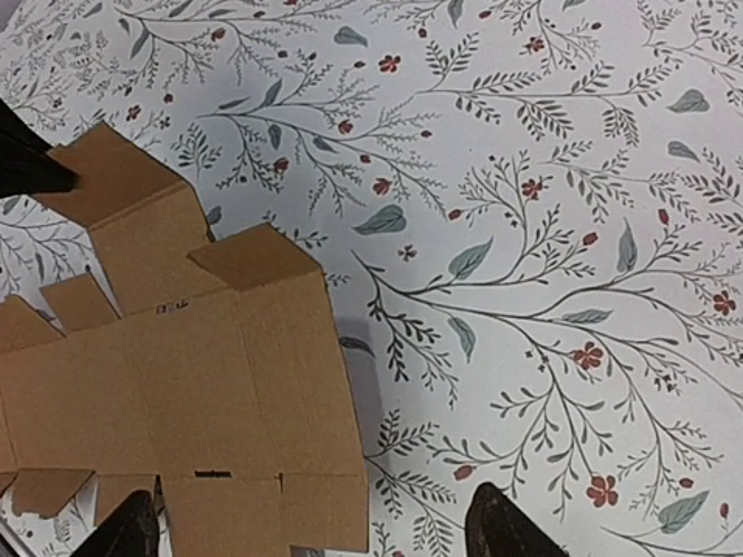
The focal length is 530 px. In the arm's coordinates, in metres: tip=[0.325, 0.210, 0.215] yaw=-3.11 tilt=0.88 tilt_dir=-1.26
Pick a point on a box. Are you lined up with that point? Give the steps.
Box: pixel (211, 393)
Spot straight below the gripper: (429, 472)
Error right in the image ≈ -0.117 m
Error up in the image ≈ 0.050 m
Image right, in the arm's axes = (cos(yaw), sin(yaw)) = (cos(-3.11), sin(-3.11)) = (-1.000, -0.032)
Image up, in the arm's axes = (-sin(yaw), cos(yaw)) = (0.032, -1.000)
Move = error right * image right + error up * image up = -0.117 * (-1.000, -0.032) + 0.050 * (0.032, -1.000) = (0.119, -0.046) m
Target = tip + move = (0.325, 0.210) + (0.119, -0.046) = (0.444, 0.164) m
Length of the move = sqrt(0.119^2 + (-0.046)^2) = 0.128 m
Lined up (within 0.02 m)? 0.128 >= 0.02, so no
